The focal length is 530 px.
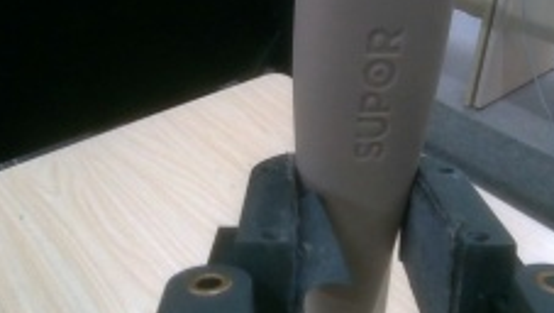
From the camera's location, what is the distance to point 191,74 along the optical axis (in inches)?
42.46

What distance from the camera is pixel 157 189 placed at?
1.852ft

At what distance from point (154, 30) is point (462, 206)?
974 millimetres

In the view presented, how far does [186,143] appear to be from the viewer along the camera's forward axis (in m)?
0.630

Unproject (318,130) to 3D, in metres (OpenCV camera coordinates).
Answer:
(0.007, -0.004, 0.087)

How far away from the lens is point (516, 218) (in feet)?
1.698

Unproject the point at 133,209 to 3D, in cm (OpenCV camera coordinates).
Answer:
(-14.5, 5.3, 54.2)

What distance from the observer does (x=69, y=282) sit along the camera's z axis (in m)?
0.469

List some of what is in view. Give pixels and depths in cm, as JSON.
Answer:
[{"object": "handle", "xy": [372, 113], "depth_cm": 8.3}]

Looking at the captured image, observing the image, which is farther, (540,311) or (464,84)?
(464,84)

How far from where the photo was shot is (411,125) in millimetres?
85

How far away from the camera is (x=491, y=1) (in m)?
1.538

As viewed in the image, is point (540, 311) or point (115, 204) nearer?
point (540, 311)

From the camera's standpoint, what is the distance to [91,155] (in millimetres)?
615

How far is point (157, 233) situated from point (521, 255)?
0.342m

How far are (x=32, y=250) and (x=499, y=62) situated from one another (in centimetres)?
158.6

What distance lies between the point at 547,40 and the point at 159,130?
1.315 meters

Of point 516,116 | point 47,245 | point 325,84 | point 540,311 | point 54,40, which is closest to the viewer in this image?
point 540,311
